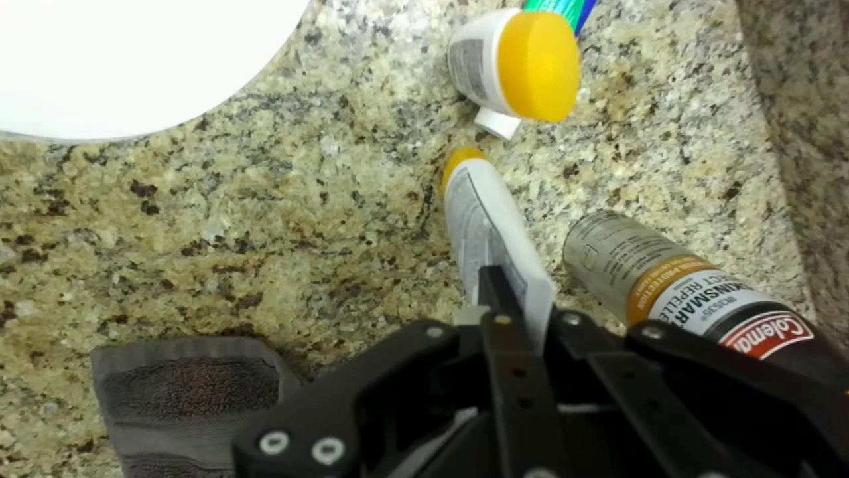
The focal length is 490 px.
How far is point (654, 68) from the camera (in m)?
0.282
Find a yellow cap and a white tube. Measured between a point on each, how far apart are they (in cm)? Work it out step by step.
Yellow cap: at (538, 45), depth ≈ 16.8 cm
White tube: at (491, 243), depth ≈ 17.1 cm
Gap across the image ≈ 7.0 cm
Depth gap = 17.1 - 16.8 = 0.3 cm
Total distance = sqrt(gap across the image^2 + depth gap^2) = sqrt(7.0^2 + 0.3^2) = 7.0 cm
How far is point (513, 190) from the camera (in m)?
0.295
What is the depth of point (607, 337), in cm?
12.1
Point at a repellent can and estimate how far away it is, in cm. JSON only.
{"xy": [650, 279], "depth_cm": 23.7}
